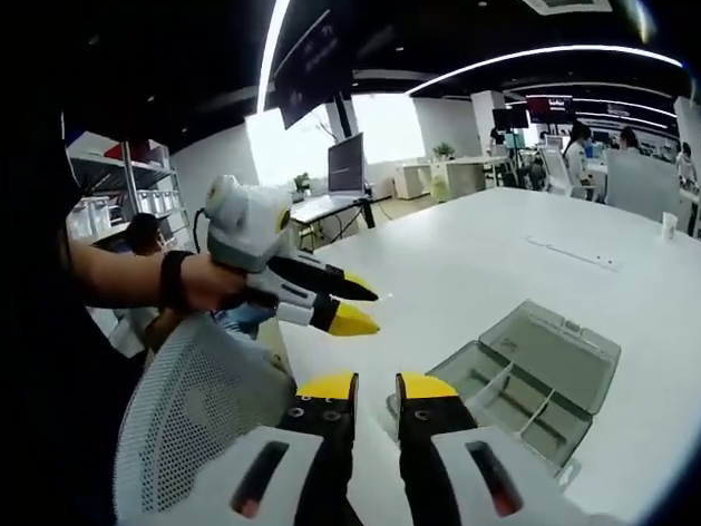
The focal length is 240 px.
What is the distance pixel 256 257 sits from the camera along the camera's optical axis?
186 millimetres

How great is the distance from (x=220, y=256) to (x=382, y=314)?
0.275 meters

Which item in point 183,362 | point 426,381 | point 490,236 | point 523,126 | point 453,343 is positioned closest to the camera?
point 426,381

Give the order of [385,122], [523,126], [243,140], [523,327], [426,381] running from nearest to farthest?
[426,381]
[523,327]
[523,126]
[243,140]
[385,122]

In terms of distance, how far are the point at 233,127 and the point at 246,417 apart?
197.07 inches

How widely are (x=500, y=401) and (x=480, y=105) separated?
274.35 inches

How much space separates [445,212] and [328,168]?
1.998 ft

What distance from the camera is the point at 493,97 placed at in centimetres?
408.1

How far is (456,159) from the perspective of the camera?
147.49 inches

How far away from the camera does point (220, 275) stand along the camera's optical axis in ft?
0.630

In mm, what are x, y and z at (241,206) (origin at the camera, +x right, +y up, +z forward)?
(-87, 45, 169)

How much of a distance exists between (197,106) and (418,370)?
4689 millimetres

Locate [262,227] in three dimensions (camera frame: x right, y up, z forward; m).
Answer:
(-0.073, 0.029, 0.184)

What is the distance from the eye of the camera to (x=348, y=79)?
0.595 m

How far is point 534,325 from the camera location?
0.219m

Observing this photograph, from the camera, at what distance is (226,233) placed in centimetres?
17.5

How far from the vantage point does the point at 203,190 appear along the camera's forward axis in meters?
3.774

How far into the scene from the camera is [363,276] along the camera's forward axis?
20.71 inches

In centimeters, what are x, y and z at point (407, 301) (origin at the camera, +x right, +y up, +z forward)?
(9.9, -6.7, 39.8)

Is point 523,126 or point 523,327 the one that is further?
point 523,126

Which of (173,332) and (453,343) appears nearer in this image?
(173,332)

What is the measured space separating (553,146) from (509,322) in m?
2.359

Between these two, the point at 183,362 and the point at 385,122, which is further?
the point at 385,122
